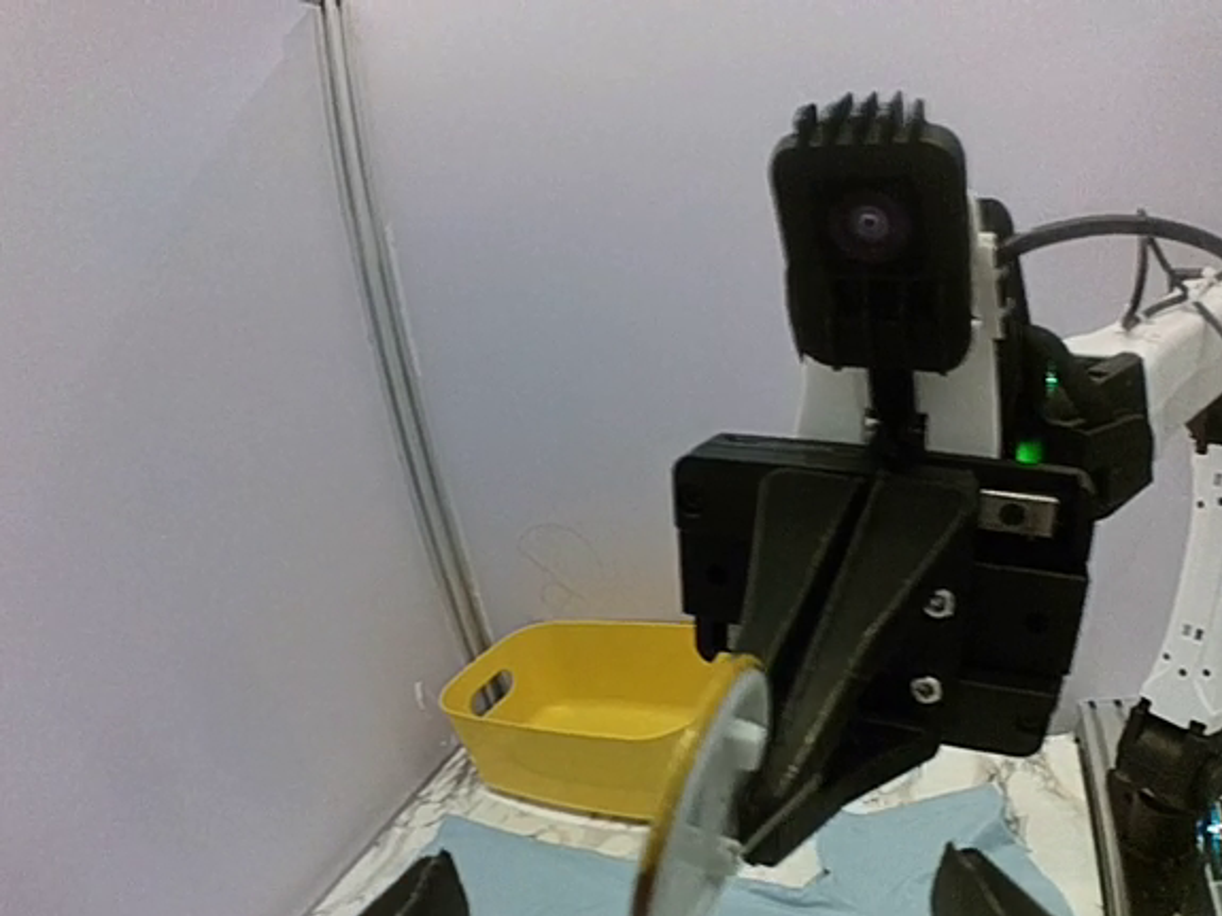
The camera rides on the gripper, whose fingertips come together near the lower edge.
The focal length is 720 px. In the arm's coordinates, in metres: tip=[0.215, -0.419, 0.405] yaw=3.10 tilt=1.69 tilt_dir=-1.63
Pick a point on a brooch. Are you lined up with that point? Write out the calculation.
Brooch: pixel (700, 817)
Where the gripper would land if it went straight down: (699, 897)
Gap right in the image ≈ 0.003 m
Gap up in the image ≈ -0.003 m
Image right, in the arm's axes = (cos(yaw), sin(yaw)) = (cos(3.10), sin(3.10)) = (-0.999, 0.042)
Image up, in the arm's axes = (-sin(yaw), cos(yaw)) = (-0.042, -0.999)
Move = gap right × image right + gap up × image up = 0.003 × (-0.999, 0.042) + (-0.003) × (-0.042, -0.999) = (-0.003, 0.003) m
Goal = tip + move = (0.215, -0.419) + (-0.003, 0.003) = (0.212, -0.416) m
Distance to move = √((-0.003)² + 0.003²) = 0.004 m
Lined up (within 0.02 m)? 0.004 < 0.02, so yes
